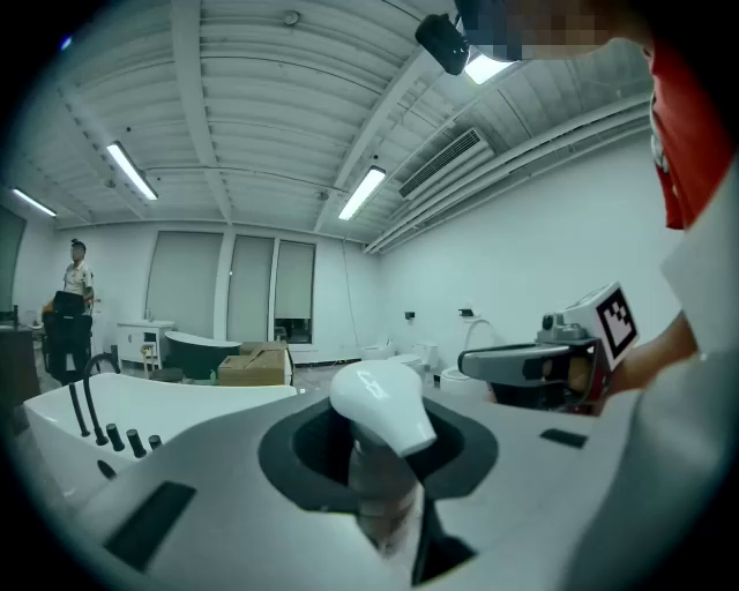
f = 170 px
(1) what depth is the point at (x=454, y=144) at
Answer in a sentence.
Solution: The distance from the camera to the point at (x=454, y=144) is 144 centimeters.
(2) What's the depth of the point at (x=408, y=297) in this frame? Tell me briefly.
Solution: The camera depth at the point at (x=408, y=297) is 335 centimeters.
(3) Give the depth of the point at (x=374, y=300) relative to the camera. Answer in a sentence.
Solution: The picture puts the point at (x=374, y=300) at a depth of 416 centimeters.
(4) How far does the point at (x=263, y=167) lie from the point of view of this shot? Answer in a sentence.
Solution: Along the camera's viewing axis, the point at (x=263, y=167) is 185 centimeters out.
